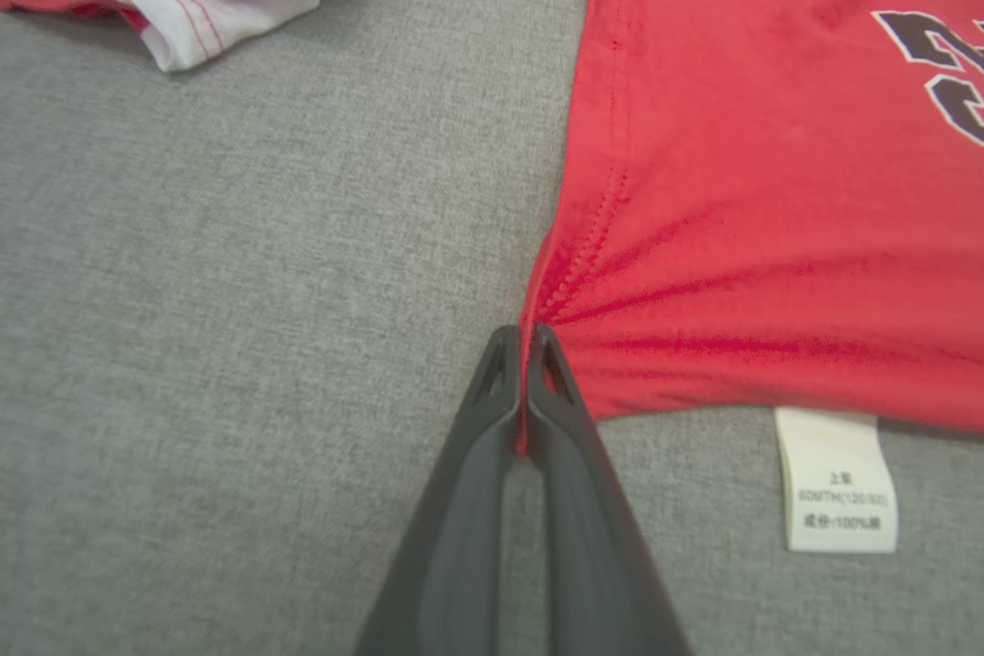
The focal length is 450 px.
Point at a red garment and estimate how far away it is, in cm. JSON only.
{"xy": [819, 247], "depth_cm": 12.2}
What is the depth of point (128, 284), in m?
0.098
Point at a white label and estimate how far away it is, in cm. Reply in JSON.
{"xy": [839, 486], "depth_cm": 9.7}
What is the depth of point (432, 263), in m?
0.108
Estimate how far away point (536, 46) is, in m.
0.148
